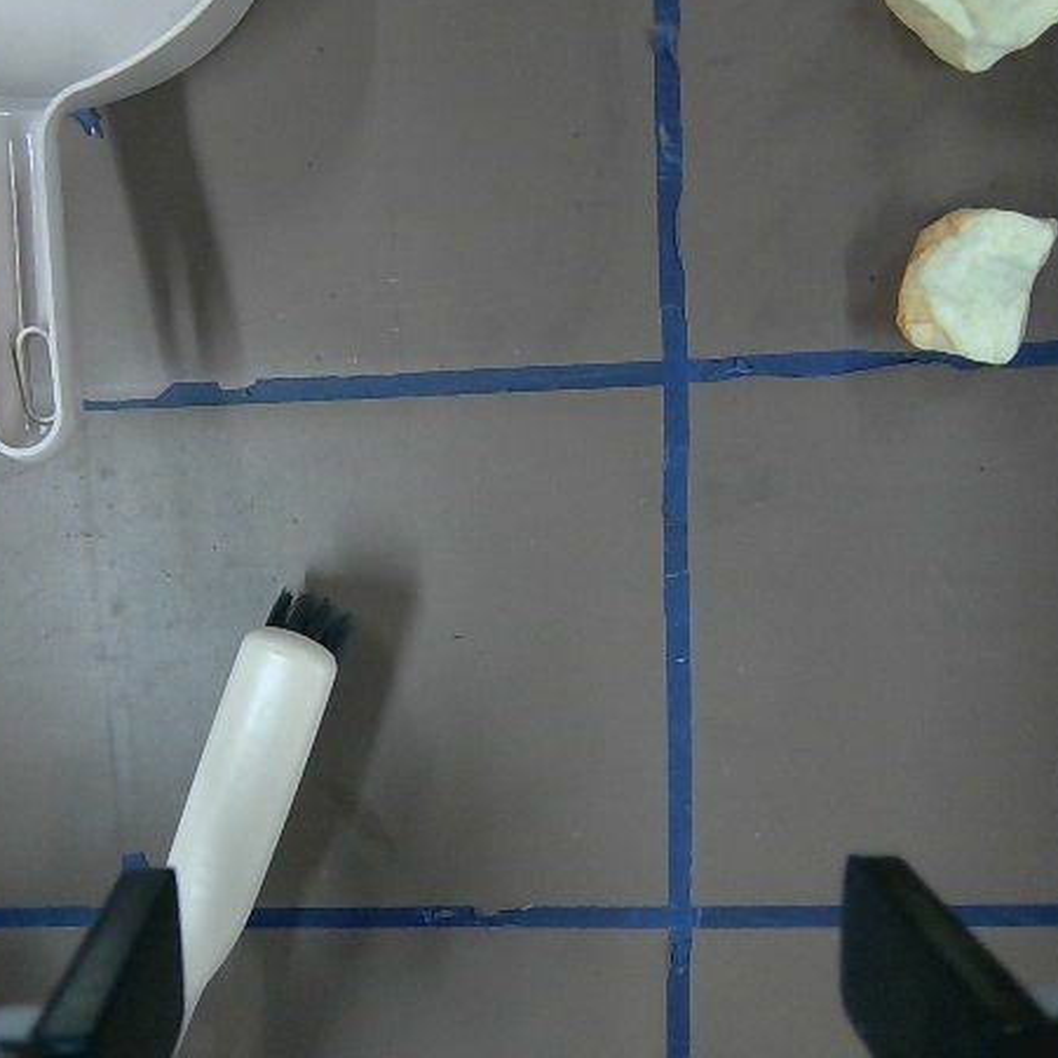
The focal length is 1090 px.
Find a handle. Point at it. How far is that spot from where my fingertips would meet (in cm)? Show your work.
Where the fingertips would meet: pixel (502, 887), depth ≈ 16.0 cm
Handle: pixel (29, 402), depth ≈ 39.4 cm
Ahead = object depth − fingertip depth = 39.4 − 16.0 = 23.4 cm
Right of the fingertips ≈ -15.4 cm
Down from the fingertips ≈ -9.1 cm
Total distance = √(ahead² + right² + down²) = √(23.4² + (-15.4)² + (-9.1)²) = 29.5 cm
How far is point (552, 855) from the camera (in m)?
0.480
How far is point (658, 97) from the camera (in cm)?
43.0
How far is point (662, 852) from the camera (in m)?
0.476
